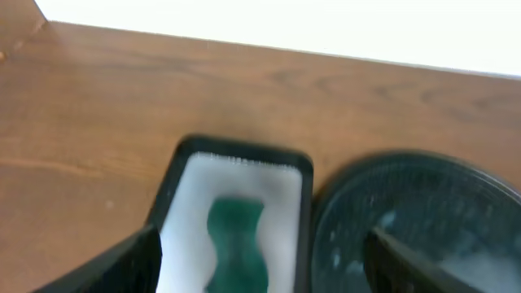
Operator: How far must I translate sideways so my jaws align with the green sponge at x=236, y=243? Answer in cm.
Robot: Relative to the jaws, the side-to-side position of the green sponge at x=236, y=243 is 3 cm left.
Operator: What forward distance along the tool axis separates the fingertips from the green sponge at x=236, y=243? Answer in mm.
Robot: Depth-wise, along the approach, the green sponge at x=236, y=243 lies in front of the fingers by 149 mm.
